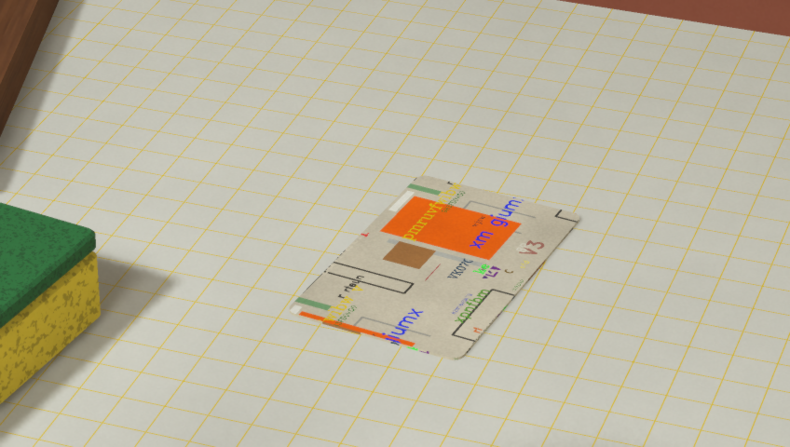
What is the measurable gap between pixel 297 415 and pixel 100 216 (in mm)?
119

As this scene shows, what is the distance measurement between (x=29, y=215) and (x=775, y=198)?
0.226 metres

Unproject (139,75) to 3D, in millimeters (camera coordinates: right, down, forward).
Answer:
(-84, -48, 846)

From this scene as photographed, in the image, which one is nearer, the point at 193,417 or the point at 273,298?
the point at 193,417

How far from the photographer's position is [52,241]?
70.1 cm

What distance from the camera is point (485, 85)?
2.760 feet

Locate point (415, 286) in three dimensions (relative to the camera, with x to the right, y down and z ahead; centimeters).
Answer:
(0.6, 1.8, 73.6)

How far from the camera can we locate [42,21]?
34.12 inches

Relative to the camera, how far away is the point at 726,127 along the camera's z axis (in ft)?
2.684

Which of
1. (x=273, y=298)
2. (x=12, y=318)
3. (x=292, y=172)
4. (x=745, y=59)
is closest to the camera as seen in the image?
(x=12, y=318)

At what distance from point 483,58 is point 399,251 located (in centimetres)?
12.7

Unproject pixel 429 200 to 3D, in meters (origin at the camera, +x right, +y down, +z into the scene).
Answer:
(0.010, -0.007, 0.777)

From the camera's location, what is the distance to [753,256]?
29.59 inches

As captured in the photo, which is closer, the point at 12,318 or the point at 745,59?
the point at 12,318

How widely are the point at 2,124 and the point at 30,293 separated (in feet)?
0.464

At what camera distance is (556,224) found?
30.11 inches

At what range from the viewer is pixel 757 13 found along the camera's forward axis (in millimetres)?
2525

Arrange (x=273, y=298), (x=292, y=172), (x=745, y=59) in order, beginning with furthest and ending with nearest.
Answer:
(x=745, y=59)
(x=292, y=172)
(x=273, y=298)

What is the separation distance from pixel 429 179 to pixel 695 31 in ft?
0.448

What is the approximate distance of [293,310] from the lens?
28.53 inches

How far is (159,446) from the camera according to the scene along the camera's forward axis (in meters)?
0.671

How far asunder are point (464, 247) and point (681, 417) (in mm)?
101

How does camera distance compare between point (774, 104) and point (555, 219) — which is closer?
point (555, 219)
